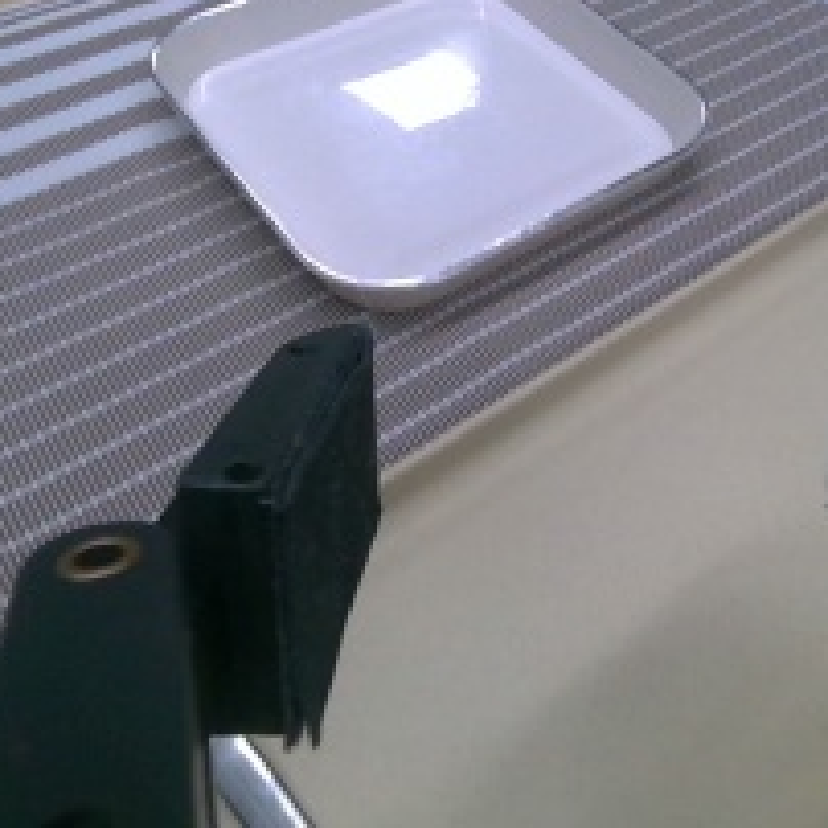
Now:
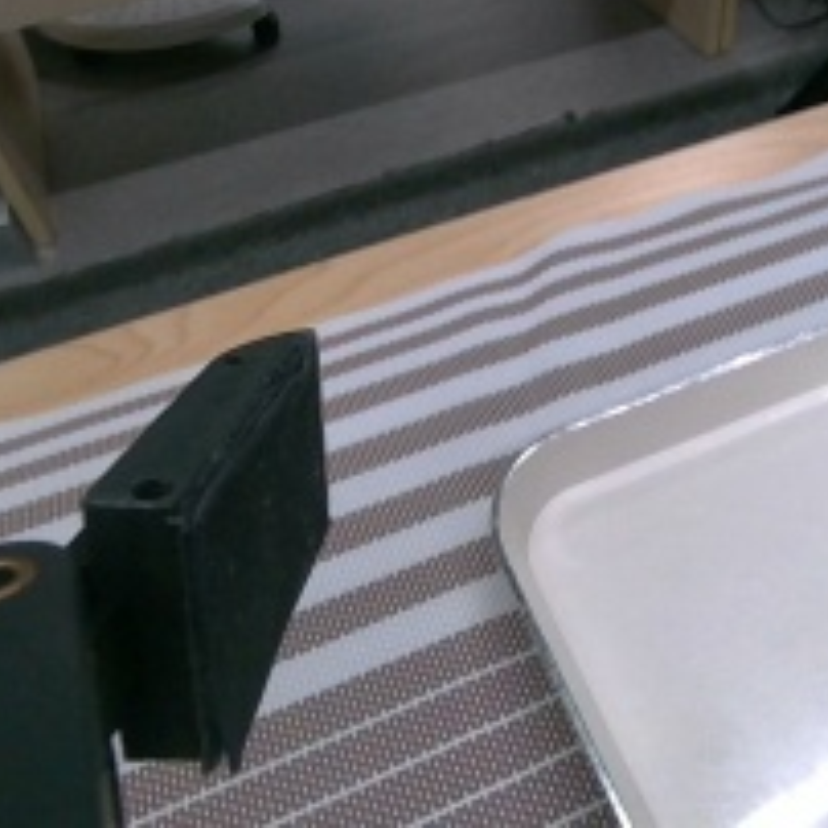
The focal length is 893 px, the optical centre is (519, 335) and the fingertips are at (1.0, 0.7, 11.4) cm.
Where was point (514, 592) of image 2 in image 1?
[186, 123]
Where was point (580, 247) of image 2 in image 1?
out of view
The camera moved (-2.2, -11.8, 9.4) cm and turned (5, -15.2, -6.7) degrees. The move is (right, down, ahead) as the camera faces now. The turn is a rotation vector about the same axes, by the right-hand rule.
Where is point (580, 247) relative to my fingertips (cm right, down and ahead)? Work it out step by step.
Match in image 1: out of view, so can't triangulate
Depth ≈ 34.4 cm
Right of the camera = (x - centre x) × depth / focal length = (580 - 519) × 34.4 / 893 = 2.3 cm
Down from the camera = (y - centre y) × depth / focal length = (247 - 335) × 34.4 / 893 = -3.4 cm
From the fingertips = (right, down, depth) - fingertips = (2.3, -3.4, 34.4) - (1.0, 0.7, 11.4) = (1.3, -4.1, 23.0) cm
Between the fingers? no
